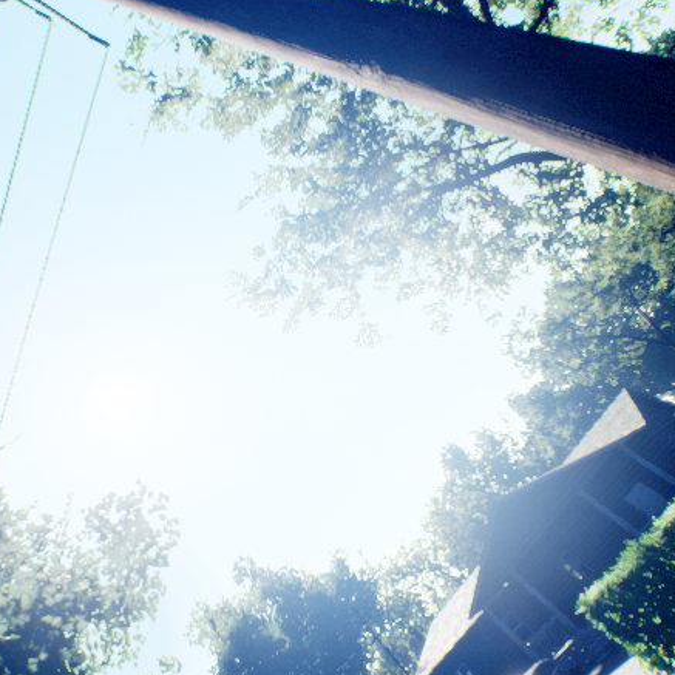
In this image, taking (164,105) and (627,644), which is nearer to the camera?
(627,644)

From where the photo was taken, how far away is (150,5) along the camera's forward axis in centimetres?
232

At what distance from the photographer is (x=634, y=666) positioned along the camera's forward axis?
50.2 feet

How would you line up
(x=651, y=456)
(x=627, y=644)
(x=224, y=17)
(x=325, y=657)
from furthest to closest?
(x=325, y=657)
(x=651, y=456)
(x=627, y=644)
(x=224, y=17)

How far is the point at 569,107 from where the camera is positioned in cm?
120

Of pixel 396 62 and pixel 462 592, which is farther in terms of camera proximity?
pixel 462 592

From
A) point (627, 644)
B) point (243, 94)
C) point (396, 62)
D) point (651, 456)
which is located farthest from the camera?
point (651, 456)

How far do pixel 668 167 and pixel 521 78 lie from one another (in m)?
0.38

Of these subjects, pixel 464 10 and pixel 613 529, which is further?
pixel 613 529

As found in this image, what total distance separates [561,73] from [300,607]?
8603 cm

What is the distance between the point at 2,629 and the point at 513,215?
62.8ft

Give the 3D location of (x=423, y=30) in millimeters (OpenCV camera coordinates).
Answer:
(215, -807, 1438)

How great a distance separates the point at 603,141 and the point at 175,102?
16.7 meters

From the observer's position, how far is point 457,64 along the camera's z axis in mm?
1359

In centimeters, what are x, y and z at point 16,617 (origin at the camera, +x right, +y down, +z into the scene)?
(-838, 729, 1136)

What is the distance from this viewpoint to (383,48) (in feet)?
4.92

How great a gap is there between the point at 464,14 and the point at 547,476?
1737 centimetres

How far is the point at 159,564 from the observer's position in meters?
19.5

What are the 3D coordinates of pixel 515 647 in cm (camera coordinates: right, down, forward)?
(979, 1755, 2744)

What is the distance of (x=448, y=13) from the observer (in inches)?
657

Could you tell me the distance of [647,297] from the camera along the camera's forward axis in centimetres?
6737

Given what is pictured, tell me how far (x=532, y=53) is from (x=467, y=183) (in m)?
20.0

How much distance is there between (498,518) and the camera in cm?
2344
